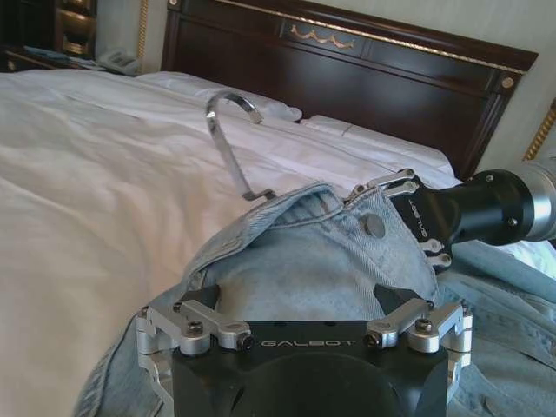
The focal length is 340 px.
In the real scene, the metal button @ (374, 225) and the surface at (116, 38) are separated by 2.59 m, point to point.
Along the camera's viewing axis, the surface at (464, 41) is 1.58 m out.
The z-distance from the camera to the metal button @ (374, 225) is 0.27 m.
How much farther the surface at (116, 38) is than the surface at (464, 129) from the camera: 0.57 m.
